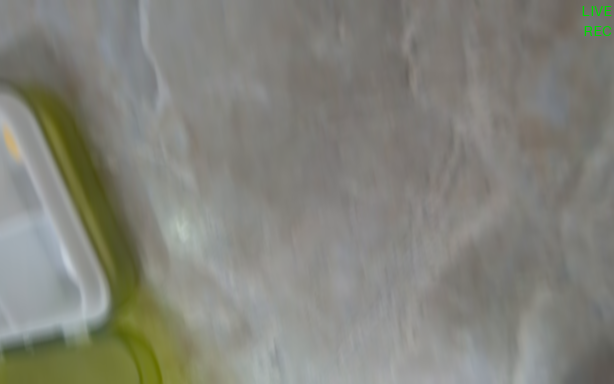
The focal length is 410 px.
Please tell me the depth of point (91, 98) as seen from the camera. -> Approximately 13.1 cm
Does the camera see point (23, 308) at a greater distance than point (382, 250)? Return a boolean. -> True
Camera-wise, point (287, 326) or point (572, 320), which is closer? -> Point (572, 320)
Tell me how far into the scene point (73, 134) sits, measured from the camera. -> Approximately 13.3 cm
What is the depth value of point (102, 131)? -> Approximately 13.2 cm
